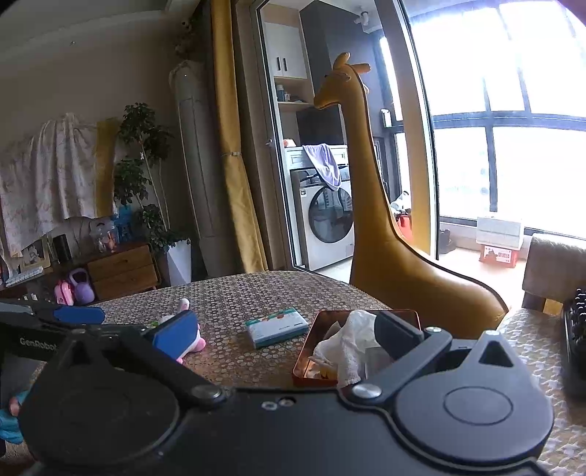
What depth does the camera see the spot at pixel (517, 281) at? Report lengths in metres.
approximately 1.43 m
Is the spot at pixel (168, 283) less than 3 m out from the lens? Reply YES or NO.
YES
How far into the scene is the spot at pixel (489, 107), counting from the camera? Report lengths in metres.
approximately 1.61 m
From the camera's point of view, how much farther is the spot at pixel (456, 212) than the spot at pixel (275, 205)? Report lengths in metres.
approximately 0.32 m
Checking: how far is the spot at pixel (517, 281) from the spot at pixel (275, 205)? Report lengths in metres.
approximately 1.88 m
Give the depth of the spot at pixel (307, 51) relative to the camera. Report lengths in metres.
approximately 2.19 m
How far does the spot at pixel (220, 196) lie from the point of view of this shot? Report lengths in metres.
approximately 1.94 m
